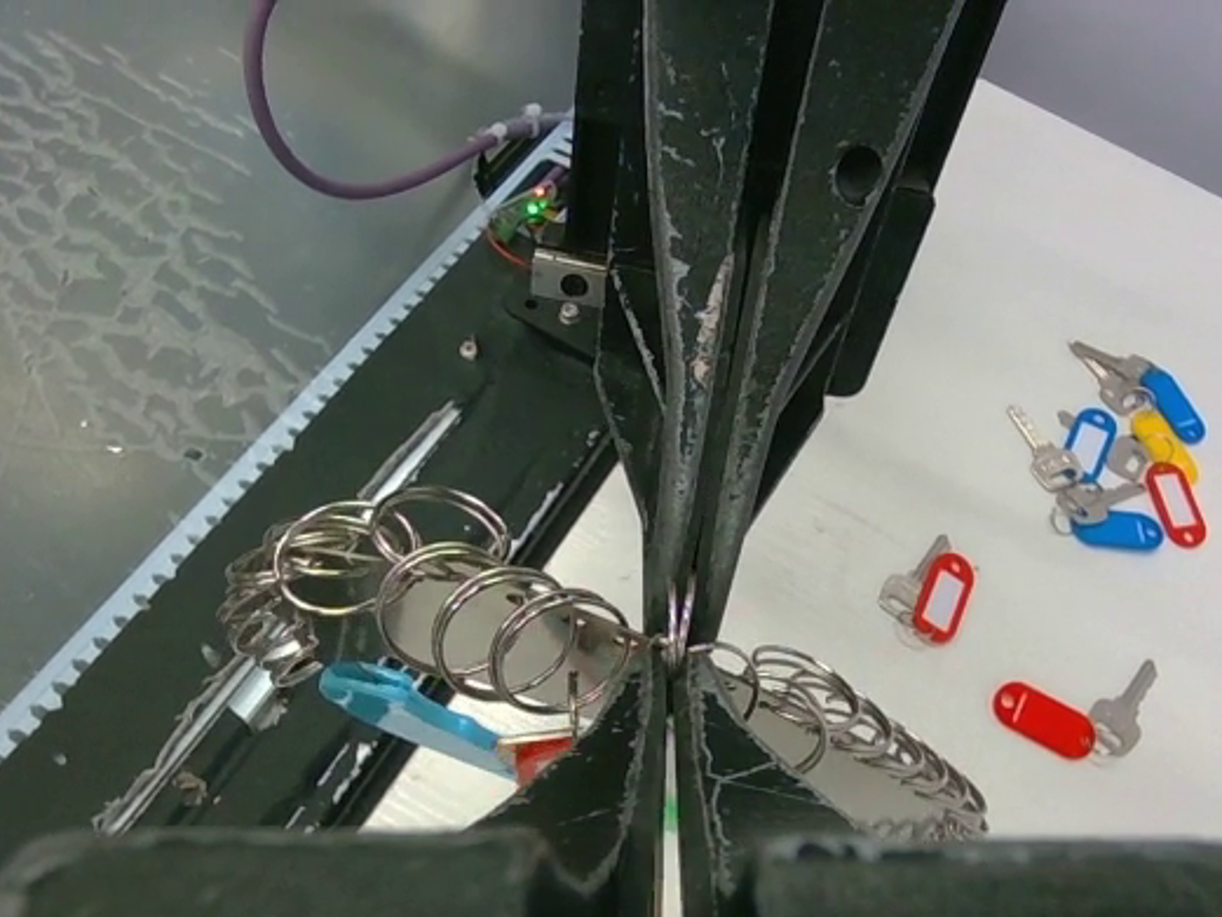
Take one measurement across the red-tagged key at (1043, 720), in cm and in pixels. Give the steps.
True span ≈ 4.8 cm
Opposite edges: (995, 696), (1093, 745)
Apparent span = √((1093 − 995)² + (745 − 696)²) = 110 px
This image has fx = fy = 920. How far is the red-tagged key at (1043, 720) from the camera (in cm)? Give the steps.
Depth = focal length × true span / apparent span = 920 × 4.8 / 110 = 40.1 cm
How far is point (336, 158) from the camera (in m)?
0.488
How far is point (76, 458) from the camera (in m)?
0.394
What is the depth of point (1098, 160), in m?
0.586
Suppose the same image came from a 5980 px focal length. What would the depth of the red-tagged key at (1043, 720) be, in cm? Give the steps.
Depth = focal length × true span / apparent span = 5980 × 4.8 / 110 = 260.9 cm
